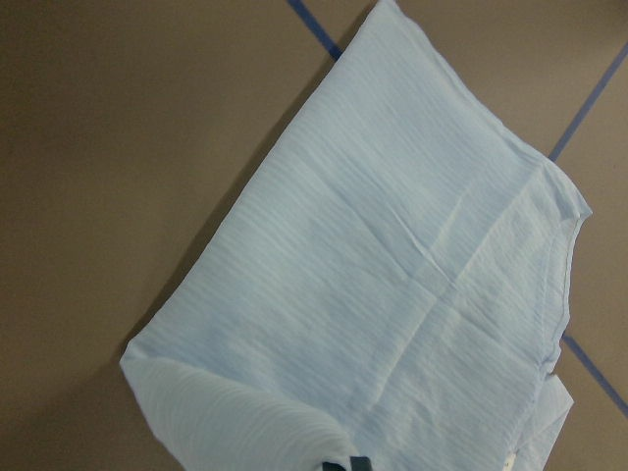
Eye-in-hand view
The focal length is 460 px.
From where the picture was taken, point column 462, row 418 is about 401mm away.
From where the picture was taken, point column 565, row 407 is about 452mm away.
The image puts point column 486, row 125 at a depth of 428mm.
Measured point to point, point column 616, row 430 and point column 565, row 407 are 90mm apart.
